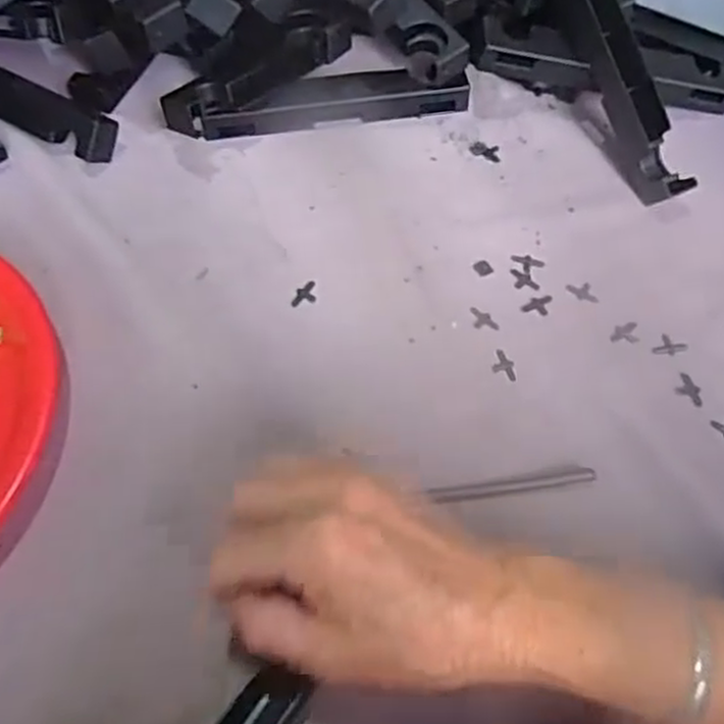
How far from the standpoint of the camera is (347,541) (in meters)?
0.279

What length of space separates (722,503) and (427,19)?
37.0cm

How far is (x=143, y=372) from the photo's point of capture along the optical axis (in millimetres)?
453

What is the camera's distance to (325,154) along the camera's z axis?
547mm

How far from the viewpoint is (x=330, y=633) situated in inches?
11.42

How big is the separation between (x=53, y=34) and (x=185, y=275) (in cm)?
20.2

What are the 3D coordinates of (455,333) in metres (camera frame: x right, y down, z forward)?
(0.058, -0.018, 0.472)

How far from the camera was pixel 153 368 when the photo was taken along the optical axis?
1.491ft

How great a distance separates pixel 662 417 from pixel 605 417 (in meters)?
0.032

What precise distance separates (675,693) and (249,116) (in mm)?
447

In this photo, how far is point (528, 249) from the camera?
1.645 feet

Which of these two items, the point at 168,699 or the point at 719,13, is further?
the point at 719,13

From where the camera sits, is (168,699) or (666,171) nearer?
(168,699)

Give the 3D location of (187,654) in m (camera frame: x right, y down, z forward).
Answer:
(-0.081, 0.134, 0.368)

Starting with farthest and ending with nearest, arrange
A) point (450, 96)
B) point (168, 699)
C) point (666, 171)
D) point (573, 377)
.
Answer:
point (450, 96) > point (666, 171) > point (573, 377) > point (168, 699)

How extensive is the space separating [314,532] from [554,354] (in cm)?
23.4

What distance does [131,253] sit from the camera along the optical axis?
49.8cm

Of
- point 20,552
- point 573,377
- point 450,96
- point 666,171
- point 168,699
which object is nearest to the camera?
point 168,699

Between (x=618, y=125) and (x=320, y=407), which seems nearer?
(x=320, y=407)

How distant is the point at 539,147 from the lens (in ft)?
1.779

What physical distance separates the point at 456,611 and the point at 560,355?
0.729 feet

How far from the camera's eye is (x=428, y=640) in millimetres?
282

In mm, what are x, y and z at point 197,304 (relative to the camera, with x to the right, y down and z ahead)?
(-103, -37, 481)
